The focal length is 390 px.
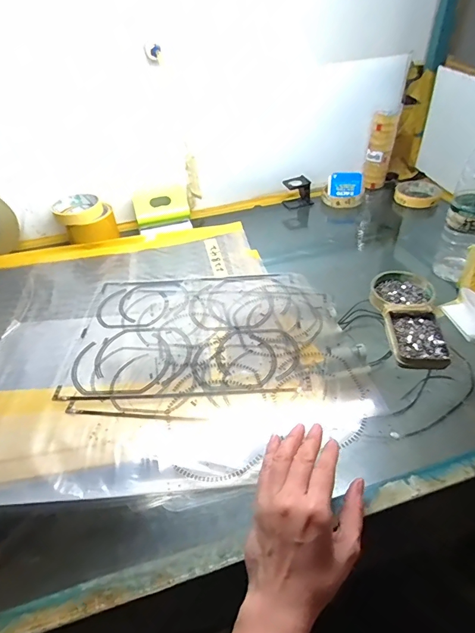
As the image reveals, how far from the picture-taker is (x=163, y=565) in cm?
33.0

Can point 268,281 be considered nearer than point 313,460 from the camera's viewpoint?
No

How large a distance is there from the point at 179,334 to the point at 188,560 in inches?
10.46

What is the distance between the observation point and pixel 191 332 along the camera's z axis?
20.73 inches

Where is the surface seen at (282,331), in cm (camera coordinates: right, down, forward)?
(5.8, 2.0, 51.3)

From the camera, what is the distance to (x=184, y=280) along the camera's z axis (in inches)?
24.47

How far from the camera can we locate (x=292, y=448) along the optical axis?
0.358 m

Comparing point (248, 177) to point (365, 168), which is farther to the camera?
point (248, 177)

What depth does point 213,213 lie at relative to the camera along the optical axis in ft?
2.729

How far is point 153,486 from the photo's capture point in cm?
36.9

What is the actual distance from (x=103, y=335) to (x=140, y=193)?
357mm

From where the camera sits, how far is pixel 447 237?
0.567m

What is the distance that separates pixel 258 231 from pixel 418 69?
1.572 feet

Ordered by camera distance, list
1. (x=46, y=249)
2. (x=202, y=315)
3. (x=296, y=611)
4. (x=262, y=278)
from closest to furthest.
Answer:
(x=296, y=611) < (x=202, y=315) < (x=262, y=278) < (x=46, y=249)

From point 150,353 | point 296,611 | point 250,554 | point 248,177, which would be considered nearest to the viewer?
point 296,611

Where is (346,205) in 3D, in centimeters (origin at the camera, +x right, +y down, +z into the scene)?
(22.2, -22.5, 80.0)

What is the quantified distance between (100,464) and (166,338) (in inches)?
7.03

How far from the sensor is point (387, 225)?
3.231 ft

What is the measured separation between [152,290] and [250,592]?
416mm

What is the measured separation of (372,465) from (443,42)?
2.696 feet

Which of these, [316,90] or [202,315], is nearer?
[202,315]

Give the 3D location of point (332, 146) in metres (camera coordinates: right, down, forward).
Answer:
(0.212, -0.381, 0.880)

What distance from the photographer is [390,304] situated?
0.542m
